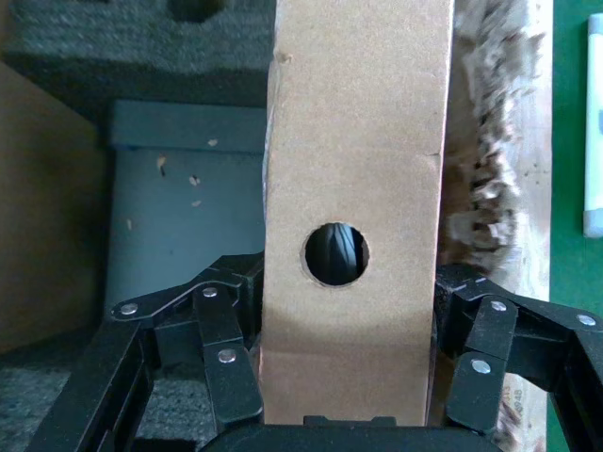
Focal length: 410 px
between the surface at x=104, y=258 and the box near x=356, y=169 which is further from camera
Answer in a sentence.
When the surface at x=104, y=258 and the box near x=356, y=169 are compared by camera distance, the farther is the surface at x=104, y=258.
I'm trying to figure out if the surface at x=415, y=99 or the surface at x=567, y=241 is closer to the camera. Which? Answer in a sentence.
Of the surface at x=415, y=99 and the surface at x=567, y=241, the one in front from the camera's view is the surface at x=415, y=99.
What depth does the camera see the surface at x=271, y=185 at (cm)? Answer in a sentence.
The estimated depth of the surface at x=271, y=185 from the camera is 12.1 centimetres.
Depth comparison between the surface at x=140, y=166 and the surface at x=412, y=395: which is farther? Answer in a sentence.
Of the surface at x=140, y=166 and the surface at x=412, y=395, the one sitting further away is the surface at x=140, y=166.
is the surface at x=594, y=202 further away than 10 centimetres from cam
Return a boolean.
true
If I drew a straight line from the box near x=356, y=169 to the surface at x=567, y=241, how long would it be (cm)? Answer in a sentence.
A string stretched from the box near x=356, y=169 to the surface at x=567, y=241 would measure 29.1 centimetres.
